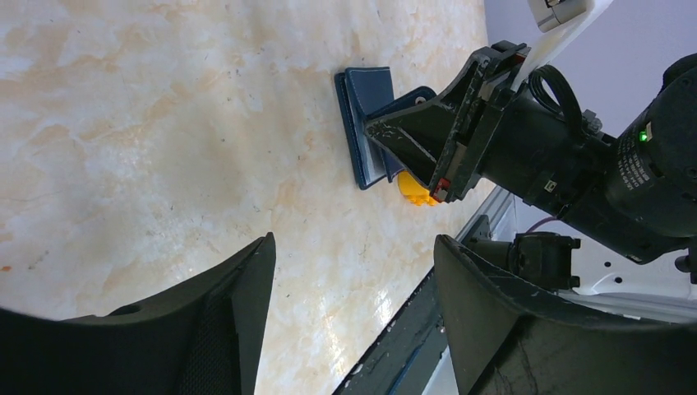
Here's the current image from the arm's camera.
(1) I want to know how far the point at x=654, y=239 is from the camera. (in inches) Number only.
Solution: 7.2
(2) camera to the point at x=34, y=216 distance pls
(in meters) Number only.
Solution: 0.146
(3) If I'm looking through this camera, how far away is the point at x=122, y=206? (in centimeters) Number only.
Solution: 17.2
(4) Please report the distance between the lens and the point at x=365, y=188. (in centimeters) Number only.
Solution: 33.2
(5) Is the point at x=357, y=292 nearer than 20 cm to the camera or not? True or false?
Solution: false
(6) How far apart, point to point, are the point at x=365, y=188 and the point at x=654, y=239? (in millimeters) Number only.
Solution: 211
